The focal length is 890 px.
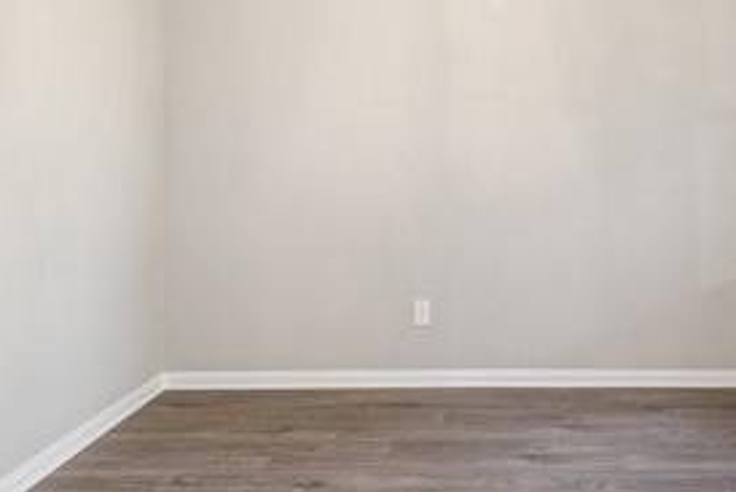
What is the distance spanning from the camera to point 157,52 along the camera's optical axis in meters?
4.42

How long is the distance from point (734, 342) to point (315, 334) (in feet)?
6.83

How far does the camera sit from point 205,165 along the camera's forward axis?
4.53 metres

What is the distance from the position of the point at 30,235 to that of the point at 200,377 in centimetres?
155

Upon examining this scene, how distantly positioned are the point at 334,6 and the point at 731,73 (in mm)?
2000

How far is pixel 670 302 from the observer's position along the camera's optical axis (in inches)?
171

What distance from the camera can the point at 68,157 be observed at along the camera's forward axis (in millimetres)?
3564

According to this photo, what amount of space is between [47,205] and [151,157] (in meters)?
1.06

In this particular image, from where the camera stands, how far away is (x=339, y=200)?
4.48m

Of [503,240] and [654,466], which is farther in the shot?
[503,240]

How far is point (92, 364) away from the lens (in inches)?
152

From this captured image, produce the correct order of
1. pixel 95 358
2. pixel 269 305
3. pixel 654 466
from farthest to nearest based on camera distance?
pixel 269 305
pixel 95 358
pixel 654 466

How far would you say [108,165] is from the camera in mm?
3933

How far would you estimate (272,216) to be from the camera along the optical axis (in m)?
4.53

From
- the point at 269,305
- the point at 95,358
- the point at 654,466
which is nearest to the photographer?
the point at 654,466

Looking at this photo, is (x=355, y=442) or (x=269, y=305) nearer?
(x=355, y=442)

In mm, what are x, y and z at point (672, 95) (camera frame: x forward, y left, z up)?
(4234, -1508, 741)

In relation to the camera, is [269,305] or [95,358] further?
[269,305]

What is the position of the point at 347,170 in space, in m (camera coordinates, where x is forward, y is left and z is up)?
(4.46, 0.09, 0.38)

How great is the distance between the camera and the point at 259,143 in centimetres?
449

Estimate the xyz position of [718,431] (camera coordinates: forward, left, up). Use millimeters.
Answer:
(3647, -1445, -758)

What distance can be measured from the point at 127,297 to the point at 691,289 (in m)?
2.67

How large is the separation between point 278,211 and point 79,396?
4.20 feet
